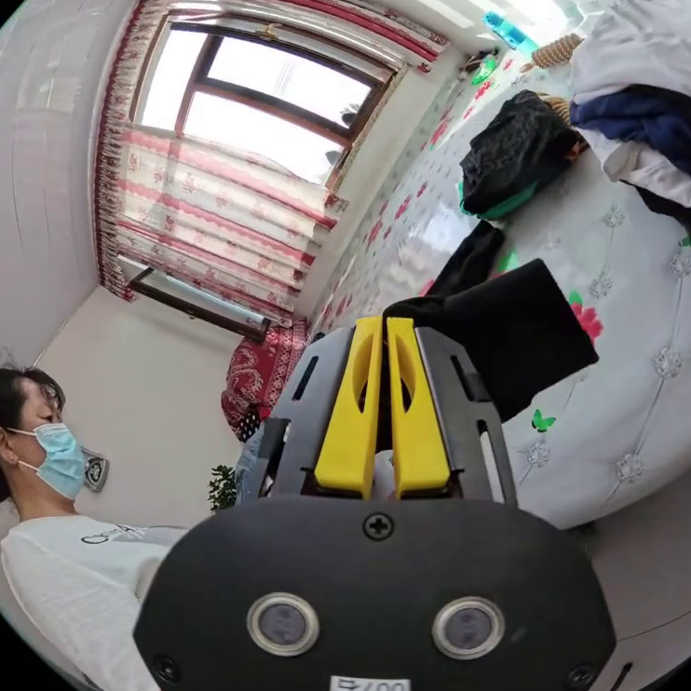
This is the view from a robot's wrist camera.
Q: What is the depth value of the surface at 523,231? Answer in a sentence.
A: Seen from the camera, the surface at 523,231 lies at a depth of 421 mm.
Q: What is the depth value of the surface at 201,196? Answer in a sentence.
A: Seen from the camera, the surface at 201,196 lies at a depth of 1849 mm.
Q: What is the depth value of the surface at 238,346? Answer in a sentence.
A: Seen from the camera, the surface at 238,346 lies at a depth of 2483 mm.
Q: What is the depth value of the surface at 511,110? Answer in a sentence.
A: Seen from the camera, the surface at 511,110 lies at a depth of 364 mm.
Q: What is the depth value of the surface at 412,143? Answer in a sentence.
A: Seen from the camera, the surface at 412,143 lies at a depth of 1472 mm.
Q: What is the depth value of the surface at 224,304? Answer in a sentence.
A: Seen from the camera, the surface at 224,304 lies at a depth of 2640 mm.
